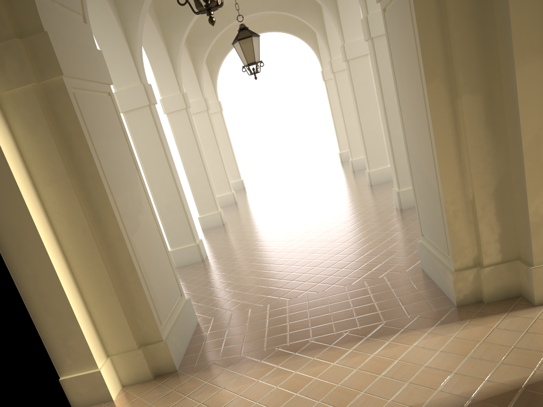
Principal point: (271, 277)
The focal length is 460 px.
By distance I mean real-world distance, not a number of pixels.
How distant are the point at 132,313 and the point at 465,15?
4790 mm

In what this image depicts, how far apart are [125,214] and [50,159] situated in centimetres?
100

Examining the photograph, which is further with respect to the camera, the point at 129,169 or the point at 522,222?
the point at 129,169

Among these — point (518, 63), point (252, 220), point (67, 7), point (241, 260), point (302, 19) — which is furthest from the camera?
point (302, 19)

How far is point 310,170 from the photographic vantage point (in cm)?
2135

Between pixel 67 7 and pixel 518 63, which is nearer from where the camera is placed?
pixel 518 63

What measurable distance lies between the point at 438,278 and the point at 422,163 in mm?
1495

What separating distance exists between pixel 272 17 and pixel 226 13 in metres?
4.15

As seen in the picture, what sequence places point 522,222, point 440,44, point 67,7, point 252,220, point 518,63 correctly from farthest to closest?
point 252,220 → point 67,7 → point 522,222 → point 440,44 → point 518,63

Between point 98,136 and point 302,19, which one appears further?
point 302,19

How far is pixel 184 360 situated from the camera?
610 cm

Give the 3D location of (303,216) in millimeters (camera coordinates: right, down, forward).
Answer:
(850, -1645, 12505)

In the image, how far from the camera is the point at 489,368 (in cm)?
423

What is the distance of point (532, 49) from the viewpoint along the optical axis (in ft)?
14.0

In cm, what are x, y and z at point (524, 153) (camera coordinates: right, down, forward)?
(248, -121, 456)

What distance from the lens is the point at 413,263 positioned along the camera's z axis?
23.4ft

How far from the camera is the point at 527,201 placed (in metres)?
4.72

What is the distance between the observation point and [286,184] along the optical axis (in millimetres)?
19188

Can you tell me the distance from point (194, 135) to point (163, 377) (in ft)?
31.6

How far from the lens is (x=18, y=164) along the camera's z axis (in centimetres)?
490

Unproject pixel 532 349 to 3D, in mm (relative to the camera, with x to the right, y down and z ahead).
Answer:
(2427, 669, 4315)

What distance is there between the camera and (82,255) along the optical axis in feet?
17.6

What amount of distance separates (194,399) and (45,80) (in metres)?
3.71
